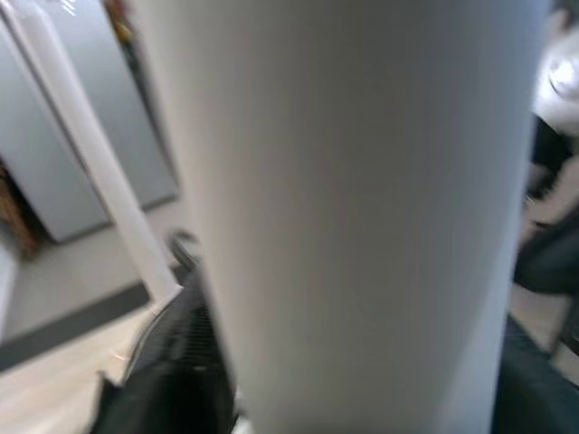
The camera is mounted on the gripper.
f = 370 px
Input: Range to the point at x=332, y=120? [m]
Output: Approx. 0.048 m.
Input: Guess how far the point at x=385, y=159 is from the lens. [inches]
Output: Approx. 1.9 in.
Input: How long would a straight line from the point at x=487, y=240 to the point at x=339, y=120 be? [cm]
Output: Approx. 2.9 cm.
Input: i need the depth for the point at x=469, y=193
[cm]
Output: Approx. 5.2 cm.
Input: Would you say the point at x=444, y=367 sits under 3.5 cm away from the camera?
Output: No.
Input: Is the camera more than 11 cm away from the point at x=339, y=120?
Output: No.
